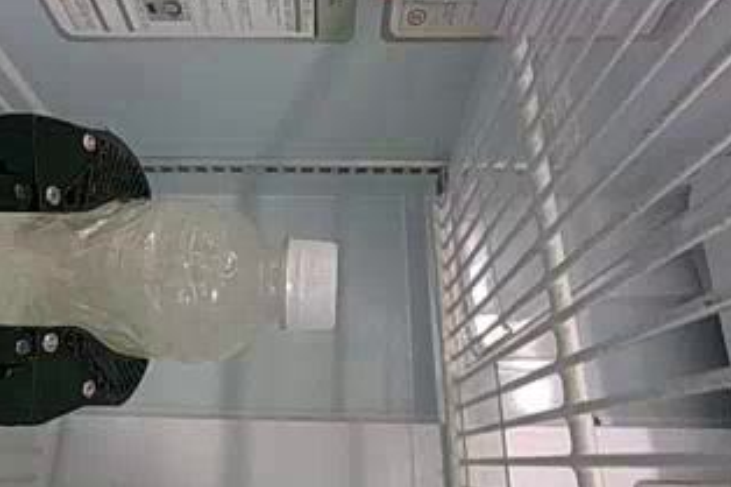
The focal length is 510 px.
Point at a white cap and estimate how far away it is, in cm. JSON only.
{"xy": [310, 283], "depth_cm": 16.4}
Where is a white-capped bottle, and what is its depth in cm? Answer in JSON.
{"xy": [194, 278], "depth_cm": 15.1}
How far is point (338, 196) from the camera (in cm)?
42.2
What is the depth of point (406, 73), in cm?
30.2
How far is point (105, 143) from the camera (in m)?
0.157
